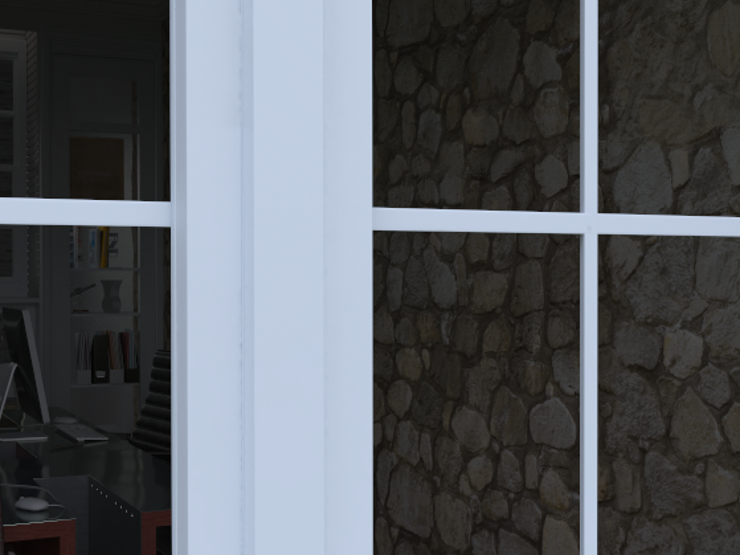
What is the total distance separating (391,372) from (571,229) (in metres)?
2.90

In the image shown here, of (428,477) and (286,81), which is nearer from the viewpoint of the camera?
(286,81)

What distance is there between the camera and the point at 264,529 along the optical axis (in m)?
1.07

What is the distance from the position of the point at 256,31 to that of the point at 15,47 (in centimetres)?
609

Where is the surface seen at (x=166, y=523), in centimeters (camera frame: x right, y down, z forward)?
(-53, 64, 306)

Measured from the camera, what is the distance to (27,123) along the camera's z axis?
679 centimetres

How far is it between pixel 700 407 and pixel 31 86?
196 inches

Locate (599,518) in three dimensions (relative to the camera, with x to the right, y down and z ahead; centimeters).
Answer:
(60, 63, 303)

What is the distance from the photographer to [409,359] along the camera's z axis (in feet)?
13.1

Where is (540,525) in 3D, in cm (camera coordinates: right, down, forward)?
(48, 70, 328)

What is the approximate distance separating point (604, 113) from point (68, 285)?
4.24 m

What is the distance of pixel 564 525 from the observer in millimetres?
3159

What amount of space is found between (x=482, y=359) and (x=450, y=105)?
32.3 inches

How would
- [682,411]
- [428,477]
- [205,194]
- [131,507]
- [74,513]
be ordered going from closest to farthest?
[205,194]
[682,411]
[131,507]
[74,513]
[428,477]

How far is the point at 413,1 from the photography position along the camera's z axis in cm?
396

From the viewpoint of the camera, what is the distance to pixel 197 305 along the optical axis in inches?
41.7

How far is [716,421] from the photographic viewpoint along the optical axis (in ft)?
8.64

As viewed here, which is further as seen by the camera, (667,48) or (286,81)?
(667,48)

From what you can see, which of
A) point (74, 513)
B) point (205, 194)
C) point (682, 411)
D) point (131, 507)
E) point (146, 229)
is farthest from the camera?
point (146, 229)

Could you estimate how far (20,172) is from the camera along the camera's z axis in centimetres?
677

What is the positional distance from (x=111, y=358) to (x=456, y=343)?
11.5ft

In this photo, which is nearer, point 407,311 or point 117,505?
point 117,505

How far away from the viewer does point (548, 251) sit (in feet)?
10.7
